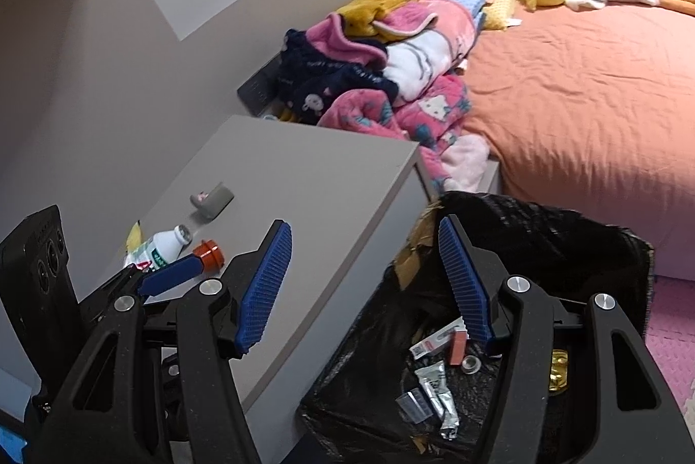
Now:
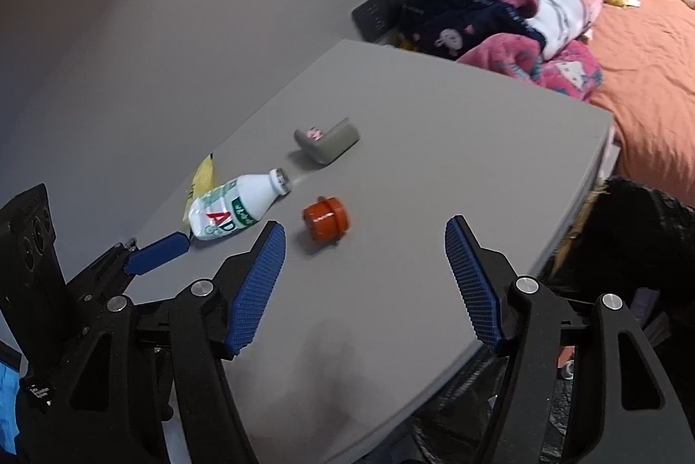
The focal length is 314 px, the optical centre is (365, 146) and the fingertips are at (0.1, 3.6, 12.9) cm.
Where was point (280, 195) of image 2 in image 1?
[184, 244]
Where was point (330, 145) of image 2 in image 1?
[212, 203]
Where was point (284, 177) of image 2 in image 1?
[185, 230]
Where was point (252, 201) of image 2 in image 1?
[165, 251]
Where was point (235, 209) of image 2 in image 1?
[154, 257]
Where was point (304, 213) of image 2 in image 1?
[192, 252]
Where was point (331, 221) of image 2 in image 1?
[210, 257]
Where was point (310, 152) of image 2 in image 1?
[201, 211]
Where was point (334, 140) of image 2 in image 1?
[214, 199]
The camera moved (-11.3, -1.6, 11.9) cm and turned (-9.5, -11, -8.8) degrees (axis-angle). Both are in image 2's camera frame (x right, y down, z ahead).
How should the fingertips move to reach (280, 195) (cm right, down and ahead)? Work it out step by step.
Same point in image 1: (184, 244)
Lens distortion: too large to triangulate
Estimated depth ≈ 35.7 cm
Right of the camera ≈ -10.0 cm
Down from the camera ≈ 5.8 cm
Offset = (right, down, depth) - fingertips = (-10.0, 5.8, 35.7) - (0.1, 3.6, 12.9) = (-10.1, 2.2, 22.8) cm
Would closing now pinch that exact spot? no
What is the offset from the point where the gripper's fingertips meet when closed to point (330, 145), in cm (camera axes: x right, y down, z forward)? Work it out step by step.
Same point in image 1: (212, 203)
Lens distortion: too large to triangulate
Estimated depth ≈ 35.7 cm
Right of the camera = (x - centre x) * depth / focal length = (330 - 365) * 35.7 / 314 = -4.0 cm
Down from the camera = (y - centre y) * depth / focal length = (145 - 146) * 35.7 / 314 = -0.1 cm
Offset = (right, down, depth) - fingertips = (-4.0, -0.1, 35.7) - (0.1, 3.6, 12.9) = (-4.1, -3.7, 22.8) cm
Would closing now pinch that exact spot? no
